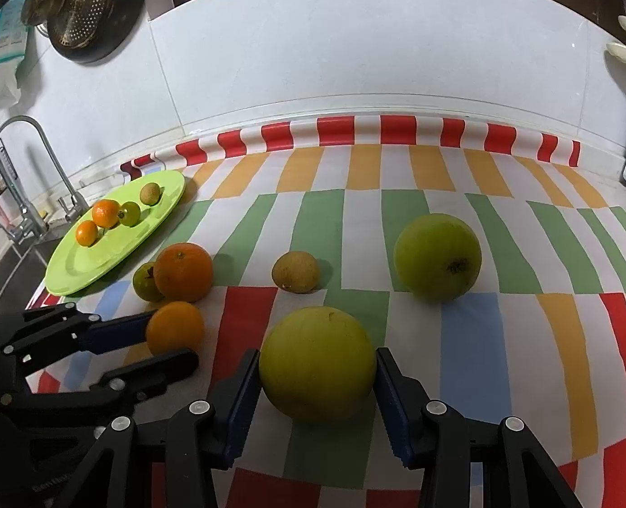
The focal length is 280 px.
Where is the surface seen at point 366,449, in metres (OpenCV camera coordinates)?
(0.023, 0.085, 0.099)

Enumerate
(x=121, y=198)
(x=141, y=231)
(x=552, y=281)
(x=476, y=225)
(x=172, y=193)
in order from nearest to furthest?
(x=552, y=281)
(x=476, y=225)
(x=141, y=231)
(x=172, y=193)
(x=121, y=198)

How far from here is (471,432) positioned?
0.198ft

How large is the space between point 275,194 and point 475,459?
253 mm

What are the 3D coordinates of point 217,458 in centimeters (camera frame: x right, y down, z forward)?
(-2.6, 5.5, 5.7)

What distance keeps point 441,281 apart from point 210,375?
134mm

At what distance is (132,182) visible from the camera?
1.124 feet

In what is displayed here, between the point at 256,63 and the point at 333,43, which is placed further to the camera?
the point at 256,63

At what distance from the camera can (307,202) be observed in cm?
24.2

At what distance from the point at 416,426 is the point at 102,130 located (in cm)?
57.4

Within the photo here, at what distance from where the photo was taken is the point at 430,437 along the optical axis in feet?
0.203

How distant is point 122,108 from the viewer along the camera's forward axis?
0.331 metres

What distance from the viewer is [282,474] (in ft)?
0.311

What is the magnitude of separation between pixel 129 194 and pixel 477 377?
1.421 ft

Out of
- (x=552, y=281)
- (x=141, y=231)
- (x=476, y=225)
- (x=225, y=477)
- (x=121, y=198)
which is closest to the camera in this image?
(x=225, y=477)

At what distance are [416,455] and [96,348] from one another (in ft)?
0.536

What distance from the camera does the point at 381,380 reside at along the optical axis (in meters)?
0.094

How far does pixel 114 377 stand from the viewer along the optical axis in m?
0.092

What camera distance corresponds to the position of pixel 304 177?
0.910 ft

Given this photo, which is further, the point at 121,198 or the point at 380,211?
the point at 121,198

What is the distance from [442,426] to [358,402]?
0.037 m

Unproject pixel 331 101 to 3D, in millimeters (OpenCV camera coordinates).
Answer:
(22, -190, 310)

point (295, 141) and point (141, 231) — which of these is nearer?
point (141, 231)
